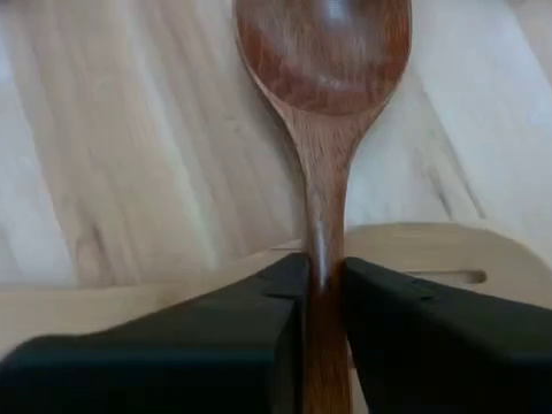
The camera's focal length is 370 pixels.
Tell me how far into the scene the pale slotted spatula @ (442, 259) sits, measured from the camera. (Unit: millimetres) Around 115 mm.
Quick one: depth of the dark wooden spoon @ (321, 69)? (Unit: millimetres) Estimated at 116 mm.
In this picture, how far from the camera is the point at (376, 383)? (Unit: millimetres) That's 75 mm.
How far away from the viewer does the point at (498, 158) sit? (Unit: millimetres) Estimated at 125 mm.
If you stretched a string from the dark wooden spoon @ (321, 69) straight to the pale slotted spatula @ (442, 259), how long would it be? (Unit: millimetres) Around 70 mm.
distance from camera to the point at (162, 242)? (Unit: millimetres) The depth is 120 mm.
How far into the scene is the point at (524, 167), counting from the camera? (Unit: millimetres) Close to 124 mm.
